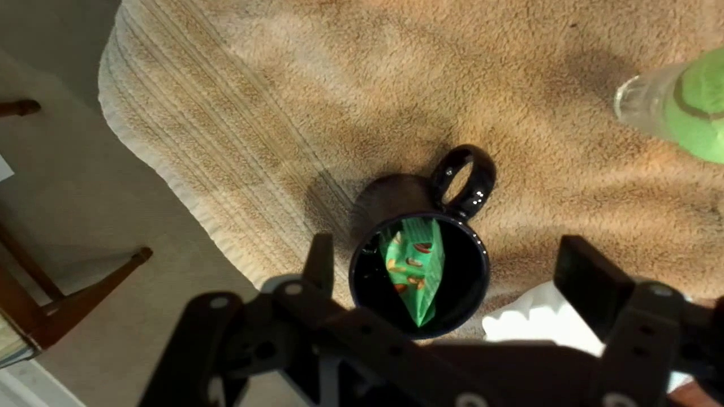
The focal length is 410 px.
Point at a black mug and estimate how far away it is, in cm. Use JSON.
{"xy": [403, 195], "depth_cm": 26.5}
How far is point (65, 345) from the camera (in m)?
1.296
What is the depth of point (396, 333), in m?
0.091
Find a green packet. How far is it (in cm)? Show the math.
Position in the image: (410, 241)
Opposite edges: (390, 276), (442, 267)
Span in pixels = √((442 - 390)² + (276 - 267)²) = 53 px
Actual span ≈ 3.5 cm
Depth = focal length · actual span / span in pixels = 410 · 3.5 / 53 = 27.1 cm
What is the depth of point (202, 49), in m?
0.289
